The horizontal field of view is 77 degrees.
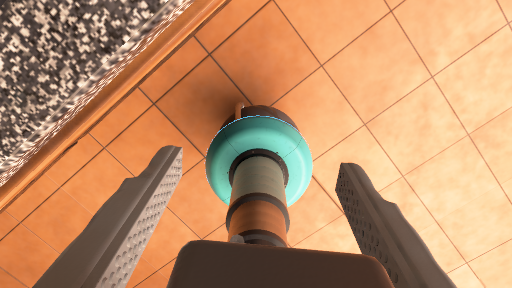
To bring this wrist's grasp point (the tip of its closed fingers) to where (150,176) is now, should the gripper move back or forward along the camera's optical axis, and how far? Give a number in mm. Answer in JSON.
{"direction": "back", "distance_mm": 38}

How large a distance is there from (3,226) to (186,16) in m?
1.777

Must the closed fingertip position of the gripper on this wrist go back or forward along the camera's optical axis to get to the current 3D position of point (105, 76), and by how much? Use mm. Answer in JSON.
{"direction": "forward", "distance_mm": 218}

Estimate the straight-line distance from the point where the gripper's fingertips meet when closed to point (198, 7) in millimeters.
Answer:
308

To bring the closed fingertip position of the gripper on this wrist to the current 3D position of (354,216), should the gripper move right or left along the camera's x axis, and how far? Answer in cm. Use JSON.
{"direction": "right", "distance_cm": 4.0}

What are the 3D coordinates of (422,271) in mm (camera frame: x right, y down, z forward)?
(48, 37, 93)

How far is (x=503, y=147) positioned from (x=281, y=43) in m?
1.077

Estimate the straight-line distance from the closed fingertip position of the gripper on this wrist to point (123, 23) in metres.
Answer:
0.270

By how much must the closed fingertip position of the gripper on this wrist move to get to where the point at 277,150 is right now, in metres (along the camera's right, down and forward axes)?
(0.065, 0.007, 0.837)

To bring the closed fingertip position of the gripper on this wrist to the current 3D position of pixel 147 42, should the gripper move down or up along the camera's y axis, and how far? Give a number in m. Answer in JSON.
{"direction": "up", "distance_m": 0.140}

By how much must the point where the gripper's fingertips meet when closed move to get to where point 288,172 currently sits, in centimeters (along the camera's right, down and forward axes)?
(10.1, 7.8, 85.5)

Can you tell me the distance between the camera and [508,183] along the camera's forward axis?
1.475 metres

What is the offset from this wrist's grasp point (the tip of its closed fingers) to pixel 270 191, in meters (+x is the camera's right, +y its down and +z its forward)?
(0.034, 0.105, 0.634)

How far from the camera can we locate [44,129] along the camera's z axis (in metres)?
0.399

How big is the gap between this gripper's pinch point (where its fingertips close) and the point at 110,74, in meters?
0.310

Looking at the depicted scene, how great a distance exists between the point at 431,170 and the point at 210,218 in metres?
1.053

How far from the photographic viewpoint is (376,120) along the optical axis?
137.6cm

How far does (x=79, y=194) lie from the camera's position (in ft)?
5.035

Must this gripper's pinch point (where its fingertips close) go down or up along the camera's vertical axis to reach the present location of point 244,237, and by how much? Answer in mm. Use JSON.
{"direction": "down", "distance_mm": 176}

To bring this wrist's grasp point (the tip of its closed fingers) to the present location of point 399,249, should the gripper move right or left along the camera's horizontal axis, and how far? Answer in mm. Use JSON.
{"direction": "right", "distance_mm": 43}
